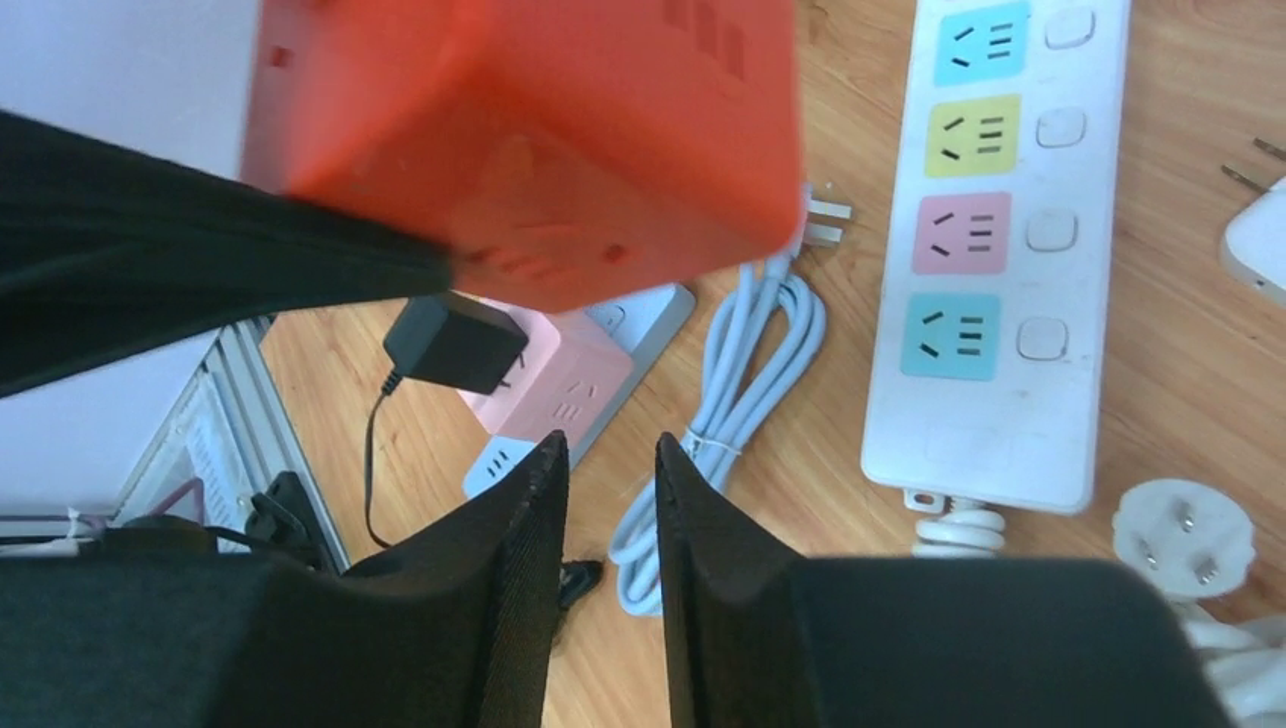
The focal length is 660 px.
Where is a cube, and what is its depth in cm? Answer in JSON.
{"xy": [531, 137], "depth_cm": 6.6}
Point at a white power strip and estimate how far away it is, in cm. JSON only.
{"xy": [994, 258], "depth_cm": 25.1}
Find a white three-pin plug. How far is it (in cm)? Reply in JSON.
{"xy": [1183, 534], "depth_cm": 19.4}
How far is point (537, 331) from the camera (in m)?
0.296
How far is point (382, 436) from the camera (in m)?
0.478
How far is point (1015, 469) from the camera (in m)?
0.233
